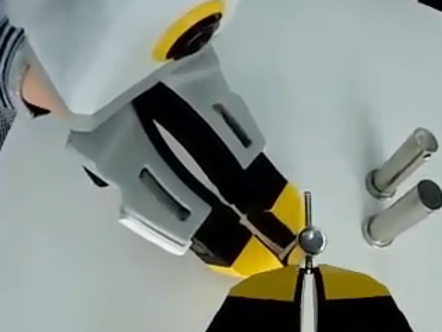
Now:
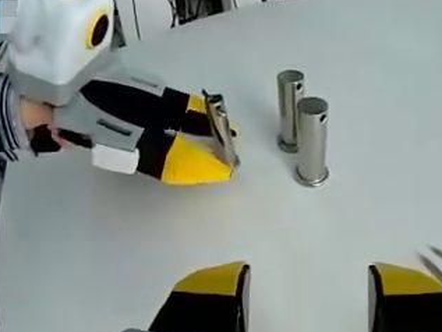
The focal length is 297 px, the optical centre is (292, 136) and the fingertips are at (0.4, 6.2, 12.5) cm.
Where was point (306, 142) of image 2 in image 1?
[399, 217]
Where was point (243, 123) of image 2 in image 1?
[340, 132]
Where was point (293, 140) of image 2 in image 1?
[384, 187]
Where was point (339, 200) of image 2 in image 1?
[385, 272]
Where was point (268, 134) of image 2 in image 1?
[362, 161]
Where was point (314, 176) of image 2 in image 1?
[379, 238]
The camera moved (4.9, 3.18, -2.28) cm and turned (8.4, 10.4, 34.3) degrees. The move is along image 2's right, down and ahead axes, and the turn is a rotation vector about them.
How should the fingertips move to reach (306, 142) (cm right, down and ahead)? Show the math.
Same point in image 1: (399, 217)
Lens distortion: too large to triangulate
Depth ≈ 19.2 cm
Right of the camera = (x − centre x) × depth / focal length = (306 − 292) × 19.2 / 297 = 0.9 cm
Down from the camera = (y − centre y) × depth / focal length = (142 − 136) × 19.2 / 297 = 0.4 cm
Offset = (right, down, depth) − fingertips = (0.9, 0.4, 19.2) − (0.4, 6.2, 12.5) = (0.5, -5.8, 6.7) cm
Between the fingers? no
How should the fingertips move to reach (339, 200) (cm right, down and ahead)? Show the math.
Same point in image 1: (385, 272)
Lens distortion: too large to triangulate
Depth ≈ 20.5 cm
Right of the camera = (x − centre x) × depth / focal length = (339 − 292) × 20.5 / 297 = 3.2 cm
Down from the camera = (y − centre y) × depth / focal length = (200 − 136) × 20.5 / 297 = 4.4 cm
Offset = (right, down, depth) − fingertips = (3.2, 4.4, 20.5) − (0.4, 6.2, 12.5) = (2.8, -1.8, 8.0) cm
Between the fingers? no
